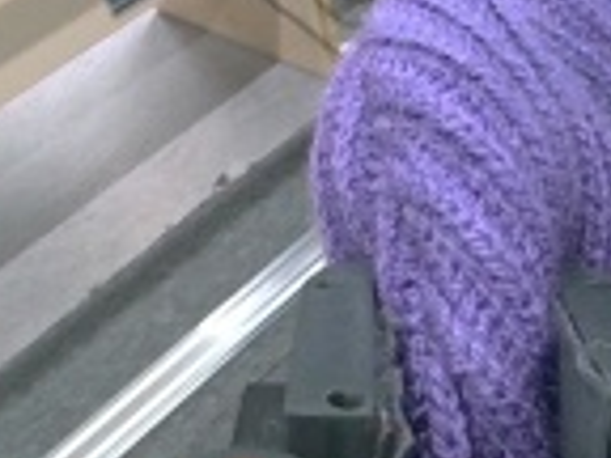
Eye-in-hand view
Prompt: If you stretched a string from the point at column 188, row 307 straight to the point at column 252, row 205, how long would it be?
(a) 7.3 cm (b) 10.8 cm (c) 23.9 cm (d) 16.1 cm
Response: c

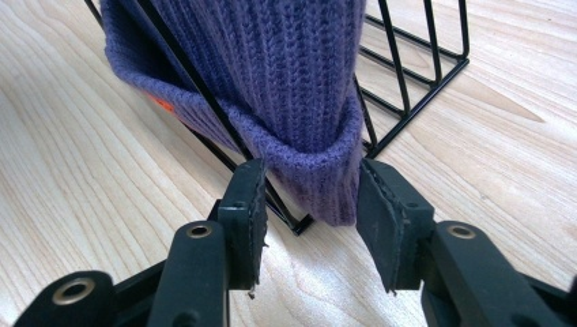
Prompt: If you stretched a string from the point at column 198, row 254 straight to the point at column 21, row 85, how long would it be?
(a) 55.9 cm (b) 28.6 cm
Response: b

